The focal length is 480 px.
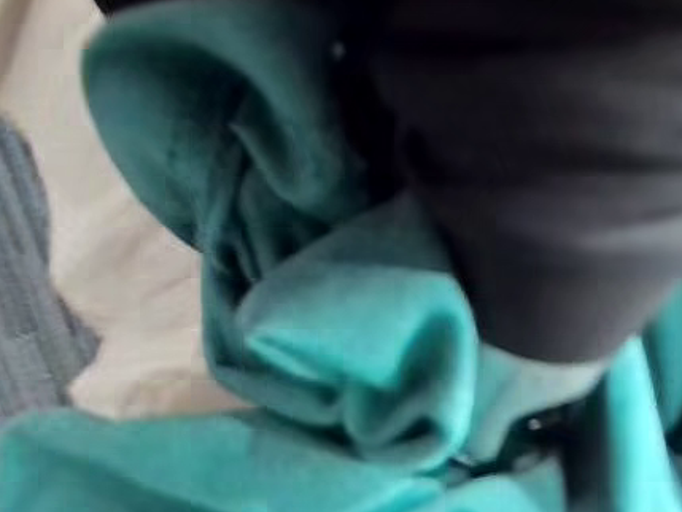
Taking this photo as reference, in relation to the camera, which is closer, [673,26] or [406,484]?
[673,26]

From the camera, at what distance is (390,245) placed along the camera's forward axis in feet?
0.204

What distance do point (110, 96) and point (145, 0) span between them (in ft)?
0.049

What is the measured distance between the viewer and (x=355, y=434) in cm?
6.6

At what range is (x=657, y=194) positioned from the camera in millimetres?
54

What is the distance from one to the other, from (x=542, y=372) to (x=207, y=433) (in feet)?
0.168

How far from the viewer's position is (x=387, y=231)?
63 mm

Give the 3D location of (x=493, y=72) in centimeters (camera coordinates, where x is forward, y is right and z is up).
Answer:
(4.9, 1.5, 1.8)

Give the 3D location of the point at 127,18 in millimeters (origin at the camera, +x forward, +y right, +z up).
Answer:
(62, -28, 31)

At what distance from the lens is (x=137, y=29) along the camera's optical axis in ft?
0.205

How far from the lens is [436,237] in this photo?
0.201ft

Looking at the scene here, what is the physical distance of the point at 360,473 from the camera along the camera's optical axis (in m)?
0.066

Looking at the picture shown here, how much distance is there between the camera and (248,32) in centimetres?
5.9

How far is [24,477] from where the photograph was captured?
0.237ft

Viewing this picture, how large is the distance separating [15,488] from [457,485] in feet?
0.221

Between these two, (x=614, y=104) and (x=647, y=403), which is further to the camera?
(x=647, y=403)

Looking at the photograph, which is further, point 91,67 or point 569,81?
point 91,67

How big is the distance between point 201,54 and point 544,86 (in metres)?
0.043

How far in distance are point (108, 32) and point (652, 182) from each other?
0.068 m

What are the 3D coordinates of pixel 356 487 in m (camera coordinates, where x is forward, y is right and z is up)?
(0.066, 0.002, -0.032)

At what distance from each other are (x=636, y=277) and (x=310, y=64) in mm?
46
